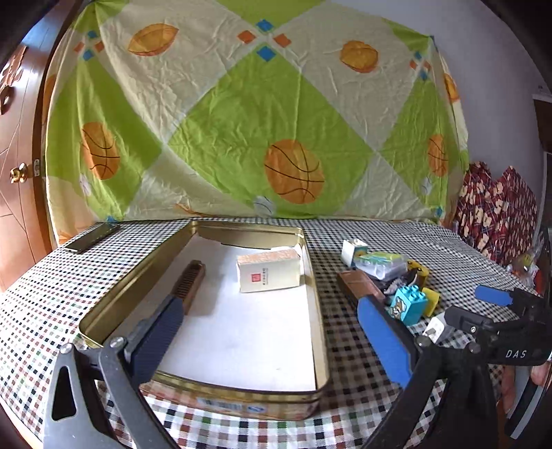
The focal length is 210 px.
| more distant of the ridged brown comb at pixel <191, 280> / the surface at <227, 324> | the ridged brown comb at pixel <191, 280> |
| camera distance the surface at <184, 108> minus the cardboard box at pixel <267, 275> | 14.0cm |
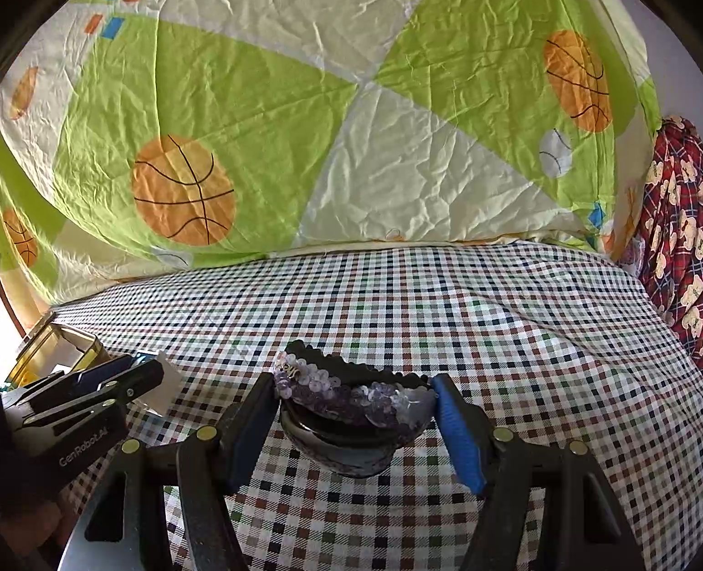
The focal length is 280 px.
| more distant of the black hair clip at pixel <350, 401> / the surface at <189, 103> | the surface at <189, 103> |
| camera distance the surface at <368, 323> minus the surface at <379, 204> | -7.2cm |
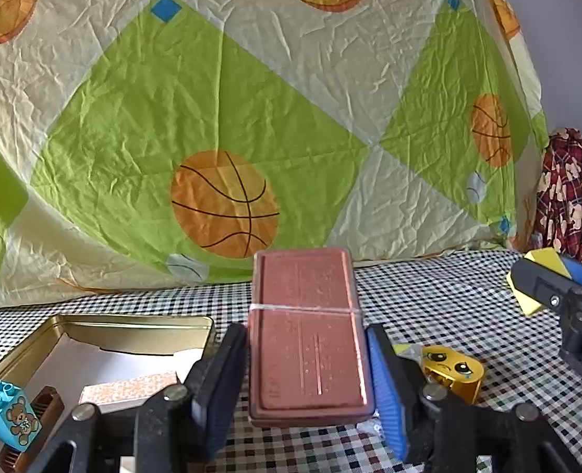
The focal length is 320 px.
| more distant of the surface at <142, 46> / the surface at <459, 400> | the surface at <142, 46> |
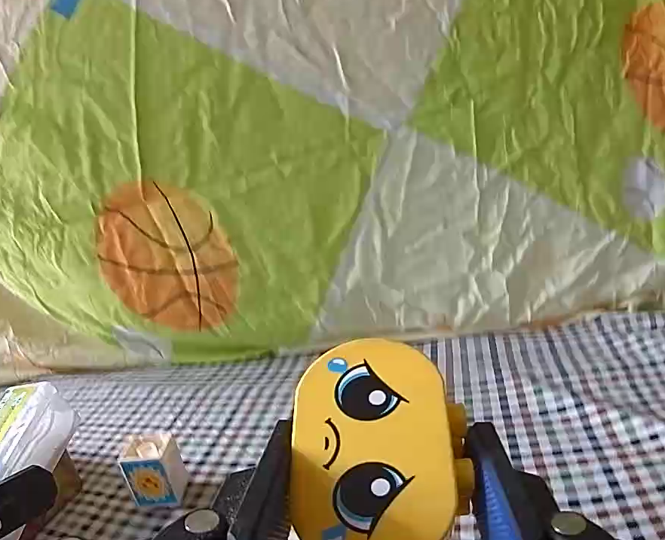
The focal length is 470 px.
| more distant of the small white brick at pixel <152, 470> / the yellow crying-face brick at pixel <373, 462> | the small white brick |
